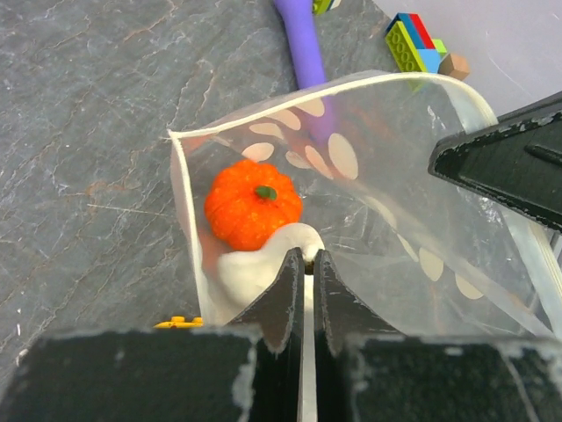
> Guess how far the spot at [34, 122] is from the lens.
Estimated at 34.2 cm.
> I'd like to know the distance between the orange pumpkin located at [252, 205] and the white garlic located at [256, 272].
roughly 12.5 cm
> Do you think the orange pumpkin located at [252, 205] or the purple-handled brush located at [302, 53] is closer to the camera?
The orange pumpkin is the nearer one.
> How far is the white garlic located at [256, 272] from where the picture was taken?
Somewhere near 18.2 cm.
